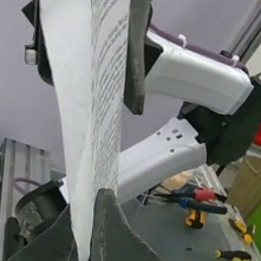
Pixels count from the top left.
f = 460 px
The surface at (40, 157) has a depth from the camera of eight hundred ninety-five millimetres.
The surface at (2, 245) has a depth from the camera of six hundred seventy-six millimetres.
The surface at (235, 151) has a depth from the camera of six hundred thirty-six millimetres.
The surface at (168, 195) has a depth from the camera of one thousand seven millimetres.
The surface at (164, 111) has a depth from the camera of eight hundred seventy-three millimetres.
